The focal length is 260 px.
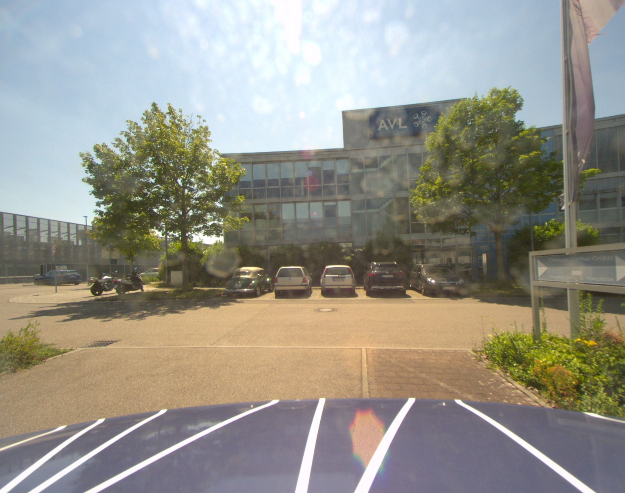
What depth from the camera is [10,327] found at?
309 inches

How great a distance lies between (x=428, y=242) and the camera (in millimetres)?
23117

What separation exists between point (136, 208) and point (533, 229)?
22908mm

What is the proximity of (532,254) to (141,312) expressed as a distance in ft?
70.4

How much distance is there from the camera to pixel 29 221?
123 feet

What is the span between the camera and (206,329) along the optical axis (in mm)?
7233

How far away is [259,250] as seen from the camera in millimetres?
19755

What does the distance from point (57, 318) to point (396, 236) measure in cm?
2046

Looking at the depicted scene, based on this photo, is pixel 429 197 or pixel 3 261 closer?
pixel 429 197

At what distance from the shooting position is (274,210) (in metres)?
24.4

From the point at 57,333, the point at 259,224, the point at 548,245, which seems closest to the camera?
the point at 57,333

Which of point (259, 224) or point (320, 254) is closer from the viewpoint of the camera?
point (320, 254)

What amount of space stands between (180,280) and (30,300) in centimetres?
705

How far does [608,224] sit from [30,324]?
105 feet

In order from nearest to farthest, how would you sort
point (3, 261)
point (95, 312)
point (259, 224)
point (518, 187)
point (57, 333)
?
point (57, 333) → point (95, 312) → point (518, 187) → point (259, 224) → point (3, 261)

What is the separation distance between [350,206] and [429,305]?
45.4 ft

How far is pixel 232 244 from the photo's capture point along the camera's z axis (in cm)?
2272

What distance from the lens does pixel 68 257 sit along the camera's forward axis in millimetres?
41631

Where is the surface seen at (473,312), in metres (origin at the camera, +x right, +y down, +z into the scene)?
(5.48, 2.24, 8.58)

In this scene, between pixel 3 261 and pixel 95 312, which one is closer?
pixel 95 312

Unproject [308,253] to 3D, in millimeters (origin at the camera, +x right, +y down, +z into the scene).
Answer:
(-238, 537, 18765)

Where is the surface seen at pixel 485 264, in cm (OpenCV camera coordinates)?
(1176, 124, 1741)

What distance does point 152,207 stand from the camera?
14.5 meters
